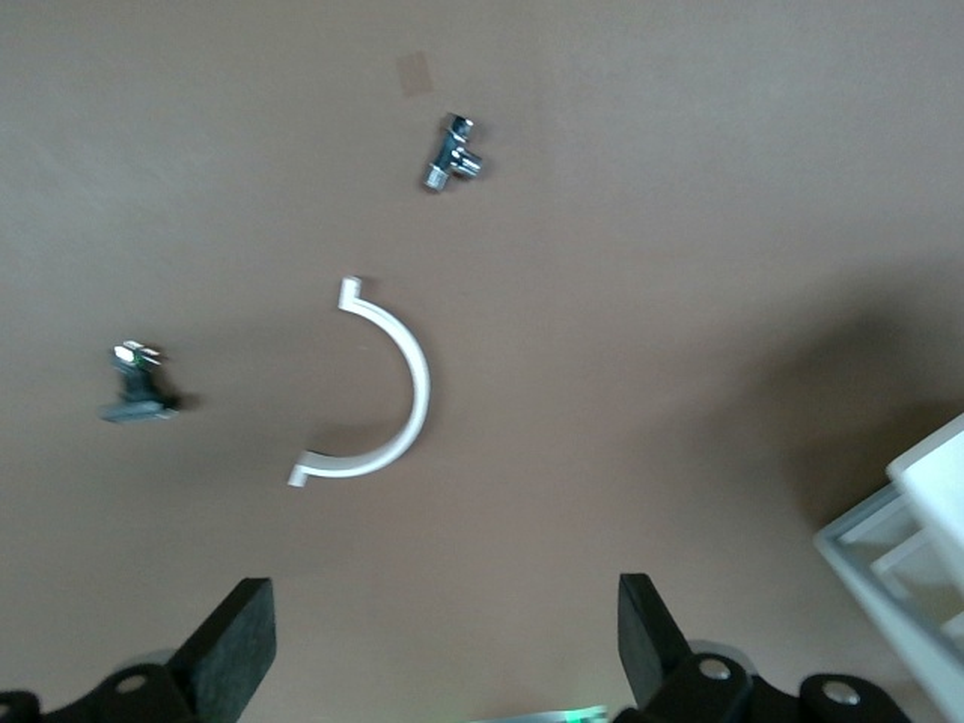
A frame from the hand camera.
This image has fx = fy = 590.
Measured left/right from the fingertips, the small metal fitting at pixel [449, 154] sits 2 cm to the left.
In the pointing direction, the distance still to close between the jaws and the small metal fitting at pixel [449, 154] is 31 cm.
